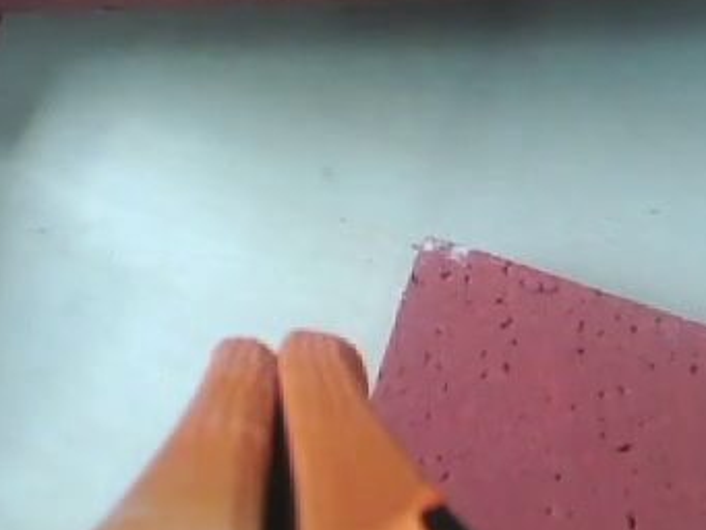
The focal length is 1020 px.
How far from the camera would you say the flat brick at 663,456 is?
approx. 21.4 cm
Estimate depth: the spot at pixel 114,468.
approx. 28.5 cm
Compute the depth of the spot at pixel 450,502 in camera coordinates.
approx. 22.0 cm
